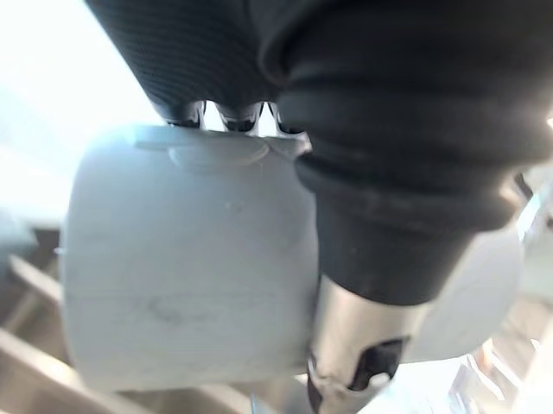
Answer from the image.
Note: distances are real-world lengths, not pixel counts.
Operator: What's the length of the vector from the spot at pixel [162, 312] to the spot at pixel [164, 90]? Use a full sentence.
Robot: The vector from the spot at pixel [162, 312] to the spot at pixel [164, 90] has a length of 6.5 centimeters.
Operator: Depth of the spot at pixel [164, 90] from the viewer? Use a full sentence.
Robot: The estimated depth of the spot at pixel [164, 90] from the camera is 7.5 centimeters.
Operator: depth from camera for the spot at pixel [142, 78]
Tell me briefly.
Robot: The spot at pixel [142, 78] sits 7.2 centimeters from the camera.
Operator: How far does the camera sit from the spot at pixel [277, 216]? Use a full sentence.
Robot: The picture puts the spot at pixel [277, 216] at a depth of 8.3 centimeters.
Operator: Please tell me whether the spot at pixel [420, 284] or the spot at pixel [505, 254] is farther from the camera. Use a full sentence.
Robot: Between the spot at pixel [420, 284] and the spot at pixel [505, 254], the greater distance from the camera belongs to the spot at pixel [505, 254].
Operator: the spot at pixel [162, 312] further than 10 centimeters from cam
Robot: nope
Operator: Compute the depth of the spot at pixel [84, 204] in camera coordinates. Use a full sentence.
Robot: The spot at pixel [84, 204] is at a depth of 7.6 centimeters.
